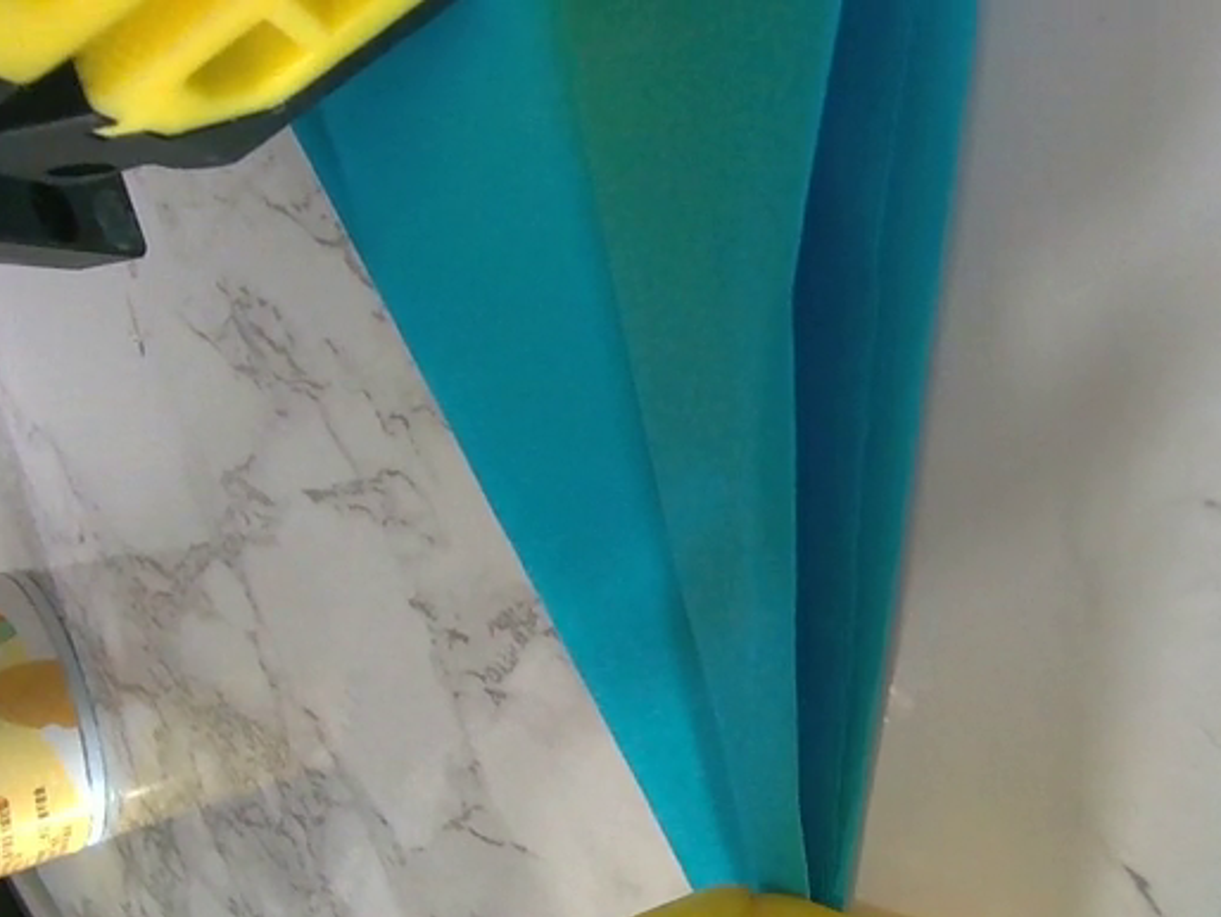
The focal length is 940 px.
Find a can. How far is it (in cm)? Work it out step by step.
Pixel: (48, 778)
Opposite edges: (49, 602), (49, 858)
Span in the image = 858 - 602 = 256 px
True span ≈ 6.2 cm
Distance = focal length × true span / span in the image = 940 × 6.2 / 256 = 22.8 cm
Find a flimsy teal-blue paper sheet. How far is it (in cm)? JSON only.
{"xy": [644, 224], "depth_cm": 9.0}
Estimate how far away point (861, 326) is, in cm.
7.8
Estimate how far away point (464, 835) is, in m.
0.127
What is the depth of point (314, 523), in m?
0.137
